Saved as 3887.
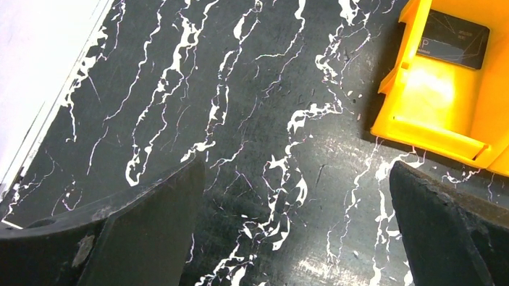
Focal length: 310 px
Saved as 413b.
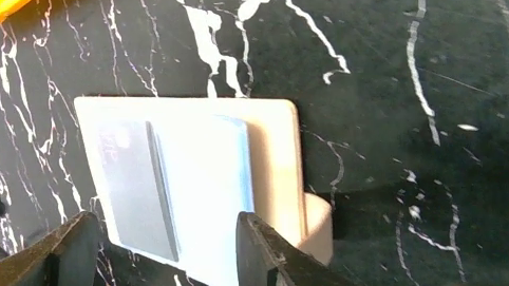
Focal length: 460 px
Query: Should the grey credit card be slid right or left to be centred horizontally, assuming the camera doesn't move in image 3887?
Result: left
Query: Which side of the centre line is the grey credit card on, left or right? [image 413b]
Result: left
